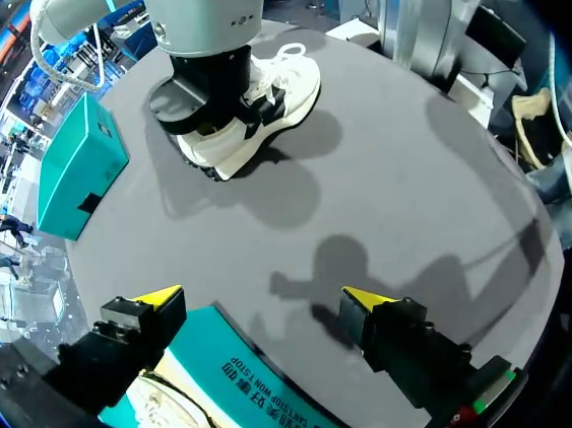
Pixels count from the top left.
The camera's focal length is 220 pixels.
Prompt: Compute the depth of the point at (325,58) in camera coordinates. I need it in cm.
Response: approx. 39.4 centimetres

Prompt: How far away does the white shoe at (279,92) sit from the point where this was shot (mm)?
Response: approx. 297 millimetres

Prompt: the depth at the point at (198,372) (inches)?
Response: approx. 5.9 inches

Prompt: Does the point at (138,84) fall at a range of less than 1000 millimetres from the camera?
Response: yes

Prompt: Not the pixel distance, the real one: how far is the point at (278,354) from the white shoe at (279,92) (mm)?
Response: approx. 389 millimetres

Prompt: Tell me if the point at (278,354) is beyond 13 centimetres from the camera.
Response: yes

